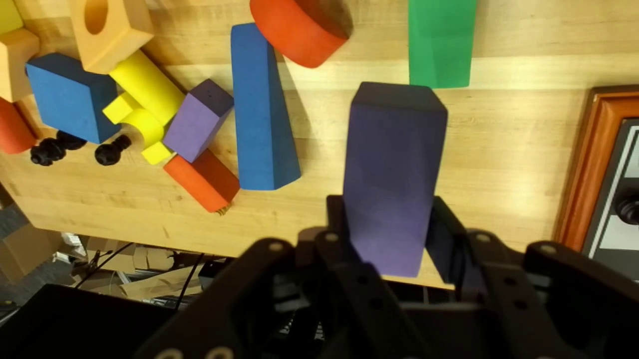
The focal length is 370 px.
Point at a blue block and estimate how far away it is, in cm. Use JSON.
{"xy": [267, 152], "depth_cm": 33.2}
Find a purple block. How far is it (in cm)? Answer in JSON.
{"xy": [398, 111], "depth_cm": 13.7}
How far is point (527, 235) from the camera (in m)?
0.373
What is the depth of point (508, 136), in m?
0.318
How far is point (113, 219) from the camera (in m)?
0.564
